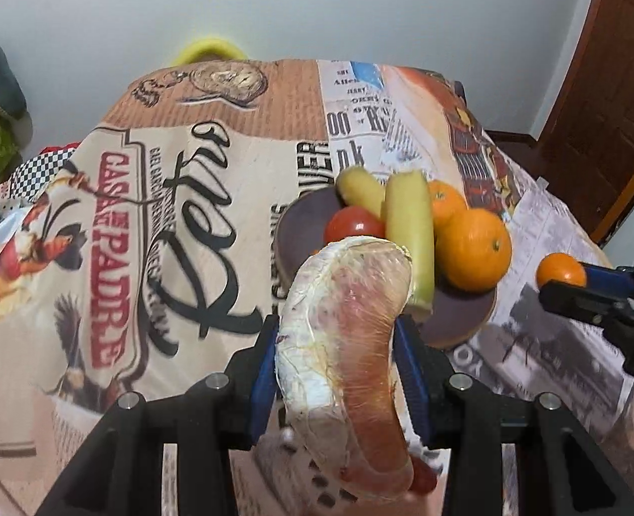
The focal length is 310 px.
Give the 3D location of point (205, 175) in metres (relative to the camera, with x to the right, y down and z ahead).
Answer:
(-0.114, -0.082, 0.291)

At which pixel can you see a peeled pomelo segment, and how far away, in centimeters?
[350,352], 10.1 centimeters

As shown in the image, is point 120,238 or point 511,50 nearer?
point 120,238

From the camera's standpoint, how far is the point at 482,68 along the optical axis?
1.269 m

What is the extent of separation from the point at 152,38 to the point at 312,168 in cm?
106.7

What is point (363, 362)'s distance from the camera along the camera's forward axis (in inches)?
3.98

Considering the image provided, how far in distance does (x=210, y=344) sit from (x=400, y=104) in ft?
1.428

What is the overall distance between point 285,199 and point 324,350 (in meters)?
0.234

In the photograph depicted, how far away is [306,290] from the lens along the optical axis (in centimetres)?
11.0

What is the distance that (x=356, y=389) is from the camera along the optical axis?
0.315ft

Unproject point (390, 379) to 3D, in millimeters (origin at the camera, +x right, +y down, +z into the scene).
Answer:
(27, 46, 107)

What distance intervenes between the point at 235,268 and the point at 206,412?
0.595ft

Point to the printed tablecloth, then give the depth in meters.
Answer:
[90, 247], 0.214 meters

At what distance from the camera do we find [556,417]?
0.052 m

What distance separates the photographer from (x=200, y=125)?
0.337m

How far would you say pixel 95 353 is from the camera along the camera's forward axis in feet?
0.575

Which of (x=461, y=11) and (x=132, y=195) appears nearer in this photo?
(x=132, y=195)

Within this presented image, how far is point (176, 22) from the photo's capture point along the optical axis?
31.85 inches

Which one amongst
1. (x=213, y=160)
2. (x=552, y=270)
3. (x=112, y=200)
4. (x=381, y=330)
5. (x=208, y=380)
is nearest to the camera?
(x=208, y=380)
